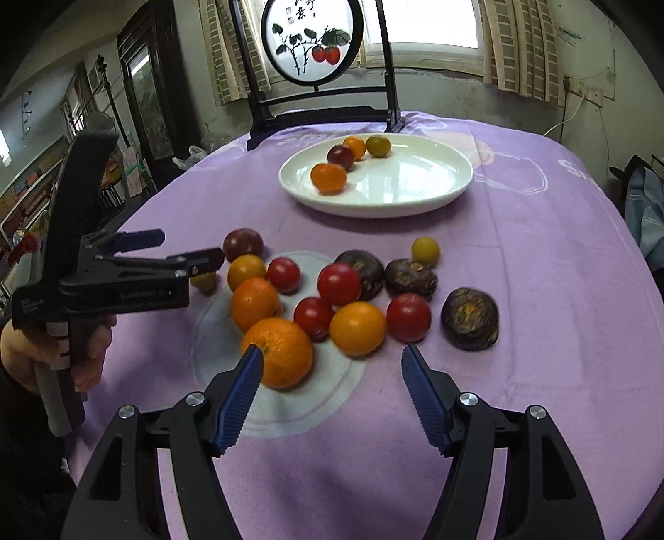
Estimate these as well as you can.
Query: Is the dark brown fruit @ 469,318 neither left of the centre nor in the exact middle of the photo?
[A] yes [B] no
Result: [A] yes
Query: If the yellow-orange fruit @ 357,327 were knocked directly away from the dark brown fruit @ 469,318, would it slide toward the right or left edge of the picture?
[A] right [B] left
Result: [B] left
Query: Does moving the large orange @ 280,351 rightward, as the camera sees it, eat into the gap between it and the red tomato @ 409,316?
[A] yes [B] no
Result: [A] yes
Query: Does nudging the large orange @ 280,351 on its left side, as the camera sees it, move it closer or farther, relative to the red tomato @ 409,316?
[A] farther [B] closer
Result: [B] closer
